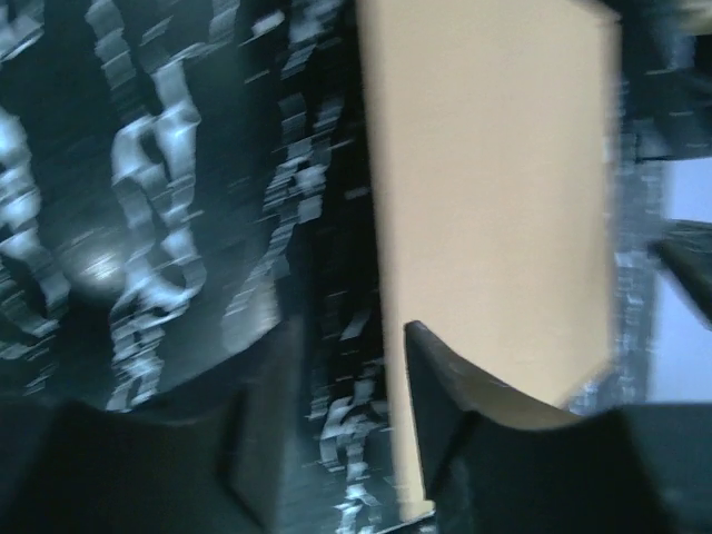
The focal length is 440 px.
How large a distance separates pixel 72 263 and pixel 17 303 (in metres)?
0.020

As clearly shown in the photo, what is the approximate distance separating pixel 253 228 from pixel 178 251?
34 mm

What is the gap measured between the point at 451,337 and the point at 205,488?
0.164 m

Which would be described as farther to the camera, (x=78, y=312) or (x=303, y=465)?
(x=303, y=465)

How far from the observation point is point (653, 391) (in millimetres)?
630

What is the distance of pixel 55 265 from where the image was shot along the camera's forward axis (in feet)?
0.466

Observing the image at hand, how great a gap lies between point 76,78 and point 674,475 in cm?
18.0

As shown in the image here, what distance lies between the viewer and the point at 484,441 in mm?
65

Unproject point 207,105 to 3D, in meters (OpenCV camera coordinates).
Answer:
(-0.060, -0.066, 0.172)

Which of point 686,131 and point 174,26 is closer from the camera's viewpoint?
point 174,26

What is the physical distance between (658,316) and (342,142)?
617 mm

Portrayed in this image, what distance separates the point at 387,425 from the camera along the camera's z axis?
0.254 m

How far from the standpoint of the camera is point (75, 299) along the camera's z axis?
146 mm

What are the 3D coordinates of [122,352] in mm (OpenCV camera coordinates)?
(-86, 30, 157)

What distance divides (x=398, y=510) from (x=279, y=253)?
17.9 cm

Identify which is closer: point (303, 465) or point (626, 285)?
point (303, 465)

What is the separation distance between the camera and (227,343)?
0.605 feet

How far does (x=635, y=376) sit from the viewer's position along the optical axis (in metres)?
0.568

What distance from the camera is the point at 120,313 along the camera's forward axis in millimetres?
156

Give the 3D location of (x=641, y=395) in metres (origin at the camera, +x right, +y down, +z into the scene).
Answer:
(0.392, 0.172, 0.593)

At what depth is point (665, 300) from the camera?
25.48 inches

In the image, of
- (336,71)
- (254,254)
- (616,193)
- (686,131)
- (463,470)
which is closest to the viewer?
(463,470)

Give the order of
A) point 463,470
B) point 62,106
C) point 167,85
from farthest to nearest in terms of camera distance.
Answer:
point 167,85
point 62,106
point 463,470
